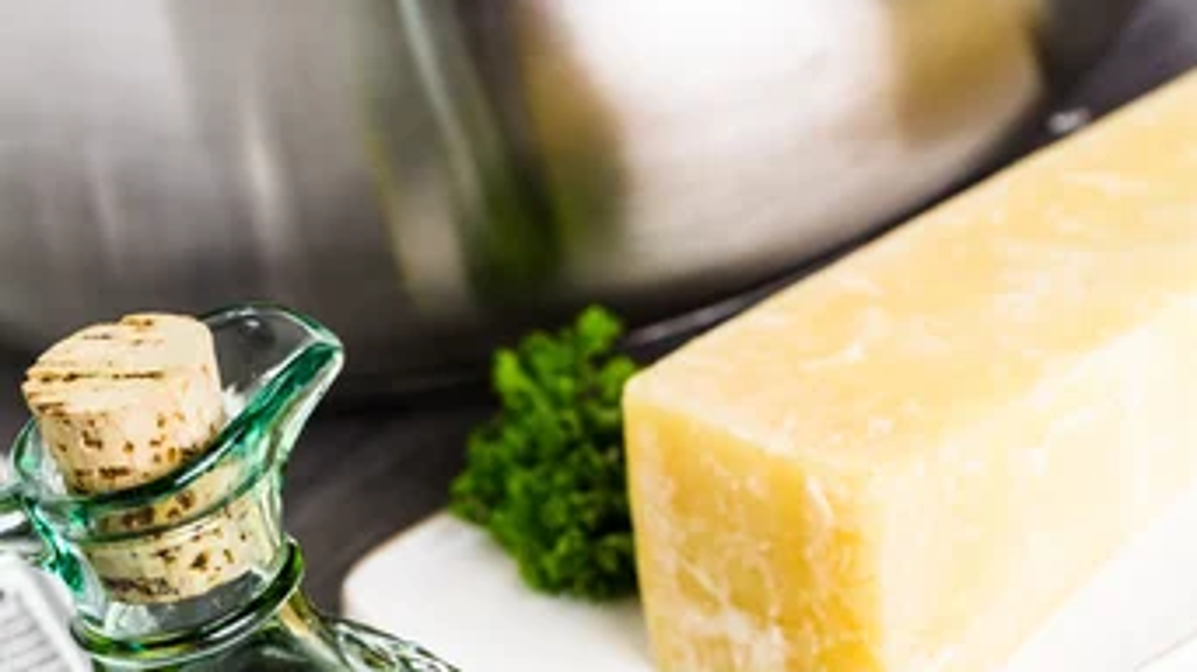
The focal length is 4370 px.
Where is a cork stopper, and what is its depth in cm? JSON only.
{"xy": [141, 442], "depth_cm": 49.2}
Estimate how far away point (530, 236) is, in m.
0.658
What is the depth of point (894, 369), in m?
0.606
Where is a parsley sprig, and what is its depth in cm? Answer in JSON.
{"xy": [558, 460], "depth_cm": 64.4}
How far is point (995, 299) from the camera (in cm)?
62.2
